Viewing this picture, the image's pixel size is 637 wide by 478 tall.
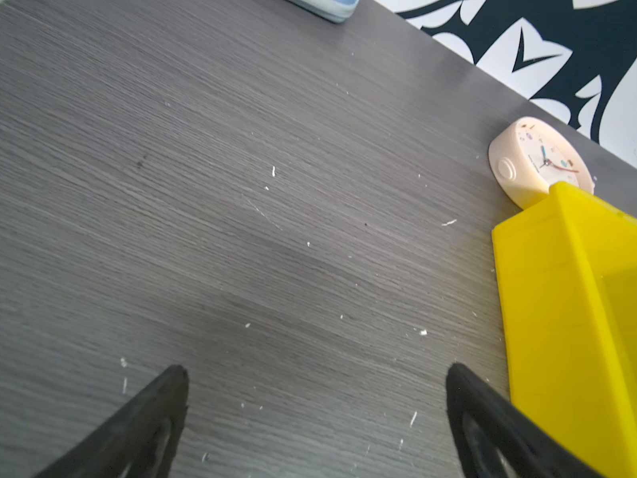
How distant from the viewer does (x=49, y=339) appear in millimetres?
138

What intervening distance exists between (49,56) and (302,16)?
10.77 inches

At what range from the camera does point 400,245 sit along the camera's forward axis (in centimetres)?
25.0

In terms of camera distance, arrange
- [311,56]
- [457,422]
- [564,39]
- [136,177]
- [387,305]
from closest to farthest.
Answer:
[457,422], [136,177], [387,305], [311,56], [564,39]

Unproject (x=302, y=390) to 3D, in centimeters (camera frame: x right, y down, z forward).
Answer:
(-1.1, 9.1, 17.5)

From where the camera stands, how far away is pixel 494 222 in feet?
1.032

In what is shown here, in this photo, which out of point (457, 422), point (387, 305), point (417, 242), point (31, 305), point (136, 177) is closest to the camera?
point (457, 422)

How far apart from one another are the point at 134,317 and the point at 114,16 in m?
0.260

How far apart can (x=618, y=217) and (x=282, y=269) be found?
0.334 m

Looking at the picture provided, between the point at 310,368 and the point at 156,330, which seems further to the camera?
the point at 310,368

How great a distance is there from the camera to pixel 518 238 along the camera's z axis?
10.74 inches

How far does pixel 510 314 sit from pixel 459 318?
0.185 ft

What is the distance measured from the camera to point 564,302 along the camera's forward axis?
220 mm

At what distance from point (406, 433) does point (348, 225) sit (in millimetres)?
148

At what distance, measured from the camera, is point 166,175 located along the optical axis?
0.195 metres

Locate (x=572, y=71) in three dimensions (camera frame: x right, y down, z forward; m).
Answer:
(0.430, -0.267, 0.463)

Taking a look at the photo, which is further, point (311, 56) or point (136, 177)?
point (311, 56)

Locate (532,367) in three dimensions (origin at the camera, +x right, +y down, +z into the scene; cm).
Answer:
(17.5, 9.8, 22.8)

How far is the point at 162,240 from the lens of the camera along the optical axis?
0.177 metres

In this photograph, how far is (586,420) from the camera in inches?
7.37

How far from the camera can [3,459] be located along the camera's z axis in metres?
0.118

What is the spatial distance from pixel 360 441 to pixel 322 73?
331 millimetres

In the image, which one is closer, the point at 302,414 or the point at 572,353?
the point at 302,414
